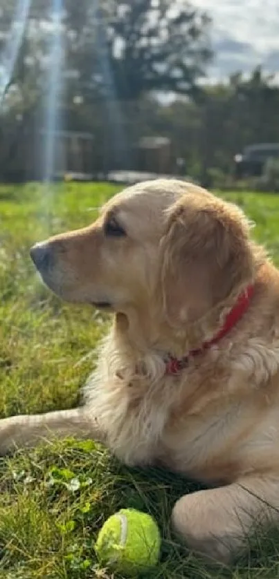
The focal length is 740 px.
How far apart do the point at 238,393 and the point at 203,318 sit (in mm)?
282

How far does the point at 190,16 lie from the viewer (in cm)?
2664

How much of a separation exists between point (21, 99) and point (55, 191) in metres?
4.47

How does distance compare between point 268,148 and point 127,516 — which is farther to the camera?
point 268,148

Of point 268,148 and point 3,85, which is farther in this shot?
point 268,148

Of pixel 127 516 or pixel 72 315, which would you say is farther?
pixel 72 315

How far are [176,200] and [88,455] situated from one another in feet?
3.26

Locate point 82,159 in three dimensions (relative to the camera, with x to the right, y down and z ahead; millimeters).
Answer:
(-1613, -3644, 20734)

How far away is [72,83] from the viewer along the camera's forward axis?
21.7 meters

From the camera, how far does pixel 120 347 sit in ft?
9.09

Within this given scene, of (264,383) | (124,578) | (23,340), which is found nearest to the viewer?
(124,578)

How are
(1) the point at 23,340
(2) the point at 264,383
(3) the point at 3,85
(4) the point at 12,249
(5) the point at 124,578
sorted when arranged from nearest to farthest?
(5) the point at 124,578 → (2) the point at 264,383 → (1) the point at 23,340 → (4) the point at 12,249 → (3) the point at 3,85

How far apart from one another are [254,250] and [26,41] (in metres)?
17.0

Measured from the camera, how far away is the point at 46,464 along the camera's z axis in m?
2.69

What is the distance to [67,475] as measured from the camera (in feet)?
8.40

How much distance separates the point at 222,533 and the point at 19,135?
16.3 metres

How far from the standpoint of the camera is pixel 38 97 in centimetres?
1877

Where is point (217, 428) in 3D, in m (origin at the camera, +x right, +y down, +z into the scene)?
(0.26, 0.47, 2.49)

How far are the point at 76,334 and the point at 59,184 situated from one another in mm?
12413

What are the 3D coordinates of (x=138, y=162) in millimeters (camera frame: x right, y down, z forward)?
(-41, -3780, 21859)

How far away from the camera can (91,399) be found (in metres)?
3.01

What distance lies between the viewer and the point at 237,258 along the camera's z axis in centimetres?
242

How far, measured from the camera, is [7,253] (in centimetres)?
558
